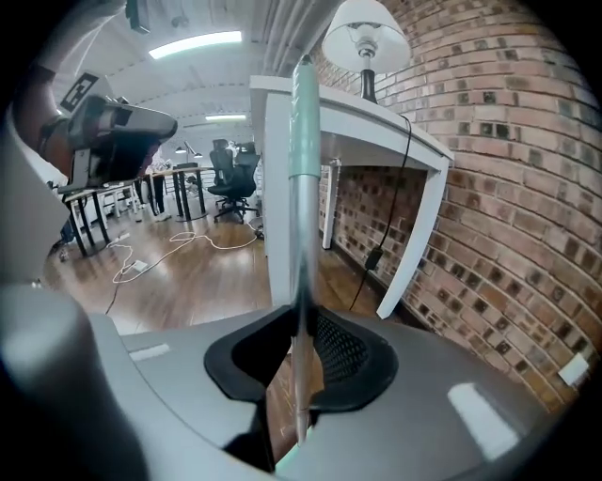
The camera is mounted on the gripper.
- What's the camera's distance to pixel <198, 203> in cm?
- 270.4 cm
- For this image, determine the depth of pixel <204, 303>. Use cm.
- 62.7 cm
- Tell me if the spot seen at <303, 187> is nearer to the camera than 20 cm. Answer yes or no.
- yes
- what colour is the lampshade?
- the lampshade is white.
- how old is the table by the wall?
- can't tell its age from a photo
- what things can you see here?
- there's a table with a lamp on it, a brick wall, office chairs, desks, cables on a wooden floor, and a long pole held in a black gripper.
